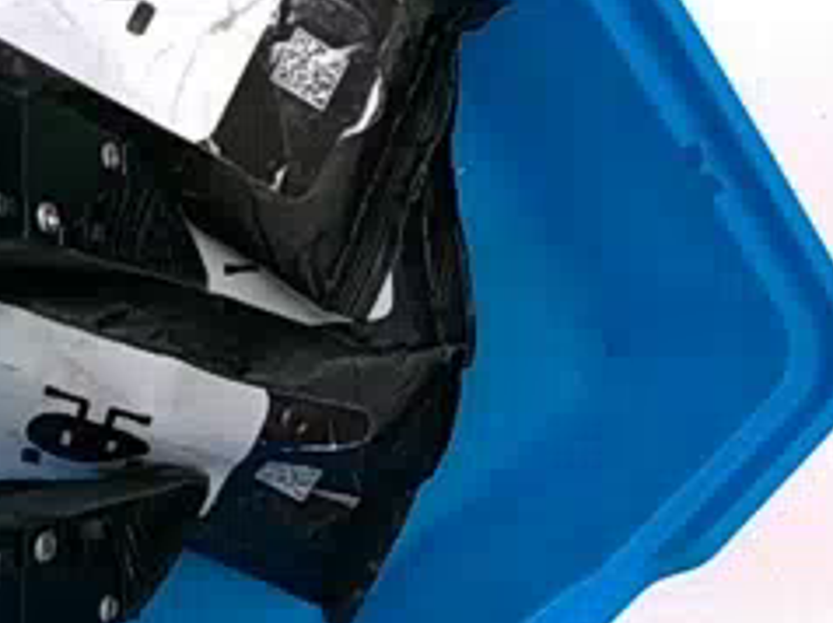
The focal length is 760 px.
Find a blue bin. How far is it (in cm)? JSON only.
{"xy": [666, 372], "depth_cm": 22.6}
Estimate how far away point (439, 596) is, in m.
0.203
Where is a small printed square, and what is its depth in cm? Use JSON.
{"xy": [309, 64], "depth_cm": 17.2}
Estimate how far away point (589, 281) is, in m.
0.238
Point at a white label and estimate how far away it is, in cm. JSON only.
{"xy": [57, 407], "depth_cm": 15.7}
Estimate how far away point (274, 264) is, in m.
0.182
